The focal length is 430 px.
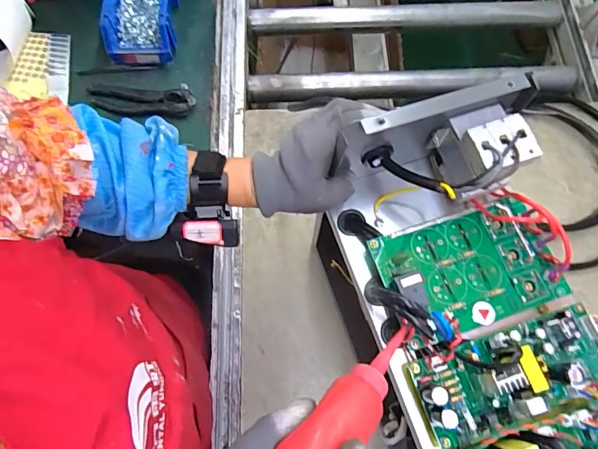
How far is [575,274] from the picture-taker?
2.074 feet

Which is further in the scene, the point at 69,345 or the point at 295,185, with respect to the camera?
the point at 295,185

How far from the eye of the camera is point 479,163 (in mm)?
386

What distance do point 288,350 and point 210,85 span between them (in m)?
0.432

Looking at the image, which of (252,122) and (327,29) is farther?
(327,29)

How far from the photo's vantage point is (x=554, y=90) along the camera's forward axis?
0.769 m

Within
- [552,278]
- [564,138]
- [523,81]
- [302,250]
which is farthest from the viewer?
[564,138]

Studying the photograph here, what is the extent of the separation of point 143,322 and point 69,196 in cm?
12.1

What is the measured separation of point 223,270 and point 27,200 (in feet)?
1.116

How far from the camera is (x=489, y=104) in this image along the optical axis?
410mm

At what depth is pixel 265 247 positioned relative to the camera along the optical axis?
64.0 cm

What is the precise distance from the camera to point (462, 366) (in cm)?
38.6

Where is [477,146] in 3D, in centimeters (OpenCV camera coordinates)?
(15.7, -6.8, 38.1)

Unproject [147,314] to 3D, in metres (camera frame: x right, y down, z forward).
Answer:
(-0.134, 0.080, 0.379)

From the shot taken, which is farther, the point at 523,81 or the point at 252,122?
the point at 252,122

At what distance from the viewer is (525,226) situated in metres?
0.430

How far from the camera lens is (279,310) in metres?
0.612

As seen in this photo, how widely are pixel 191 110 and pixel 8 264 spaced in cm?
48.5

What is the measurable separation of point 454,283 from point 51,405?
33.9cm

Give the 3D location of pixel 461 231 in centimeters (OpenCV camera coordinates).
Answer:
(16.1, 0.7, 42.8)

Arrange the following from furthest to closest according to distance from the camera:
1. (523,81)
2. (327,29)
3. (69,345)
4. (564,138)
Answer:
(327,29) > (564,138) > (523,81) > (69,345)

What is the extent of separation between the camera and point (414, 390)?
1.278ft

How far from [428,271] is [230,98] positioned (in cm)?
46.5
